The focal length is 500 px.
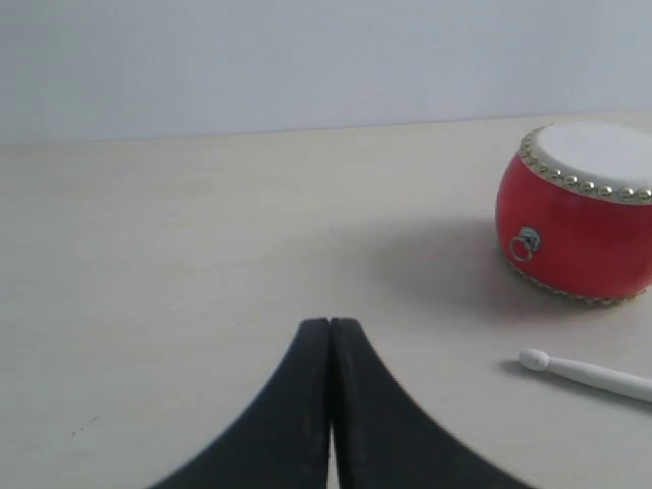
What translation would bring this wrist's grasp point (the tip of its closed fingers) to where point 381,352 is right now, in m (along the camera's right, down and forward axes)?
(0.038, 0.060, 0.231)

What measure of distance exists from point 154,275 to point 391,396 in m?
0.37

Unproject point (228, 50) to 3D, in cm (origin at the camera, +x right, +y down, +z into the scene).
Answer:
(-11.5, -20.7, 60.7)

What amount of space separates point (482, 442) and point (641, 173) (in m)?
0.21

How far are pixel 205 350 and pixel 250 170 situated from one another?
0.884 ft

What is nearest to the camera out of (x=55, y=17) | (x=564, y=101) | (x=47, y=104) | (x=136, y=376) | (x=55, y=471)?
(x=55, y=471)

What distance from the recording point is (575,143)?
38.3 cm

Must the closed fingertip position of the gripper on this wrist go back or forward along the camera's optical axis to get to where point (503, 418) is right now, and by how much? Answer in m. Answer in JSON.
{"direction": "forward", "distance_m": 0.188}

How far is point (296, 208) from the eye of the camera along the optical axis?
0.51m

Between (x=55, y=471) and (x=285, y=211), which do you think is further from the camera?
(x=285, y=211)

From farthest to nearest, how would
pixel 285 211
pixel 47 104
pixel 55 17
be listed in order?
1. pixel 47 104
2. pixel 55 17
3. pixel 285 211

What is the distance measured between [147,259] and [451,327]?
26.2 centimetres

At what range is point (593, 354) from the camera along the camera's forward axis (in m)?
0.35

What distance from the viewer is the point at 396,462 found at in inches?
2.51

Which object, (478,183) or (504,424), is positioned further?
(478,183)

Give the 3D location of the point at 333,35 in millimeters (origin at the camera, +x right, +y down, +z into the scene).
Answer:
(11, -228, 614)

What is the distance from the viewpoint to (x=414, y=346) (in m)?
0.35

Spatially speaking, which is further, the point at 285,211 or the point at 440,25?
the point at 440,25

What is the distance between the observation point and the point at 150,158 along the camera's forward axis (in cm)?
60.4

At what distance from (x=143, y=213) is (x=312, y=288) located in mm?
205

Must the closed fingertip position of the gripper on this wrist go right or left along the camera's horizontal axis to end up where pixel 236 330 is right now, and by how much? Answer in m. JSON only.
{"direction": "left", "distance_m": 0.066}

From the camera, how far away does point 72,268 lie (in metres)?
0.43

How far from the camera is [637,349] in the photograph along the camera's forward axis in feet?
1.16

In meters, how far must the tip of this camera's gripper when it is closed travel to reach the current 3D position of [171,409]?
0.23

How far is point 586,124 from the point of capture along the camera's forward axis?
16.16 inches

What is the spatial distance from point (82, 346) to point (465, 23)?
0.55 metres

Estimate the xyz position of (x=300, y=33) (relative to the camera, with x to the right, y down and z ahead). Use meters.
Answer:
(-0.029, -0.228, 0.608)
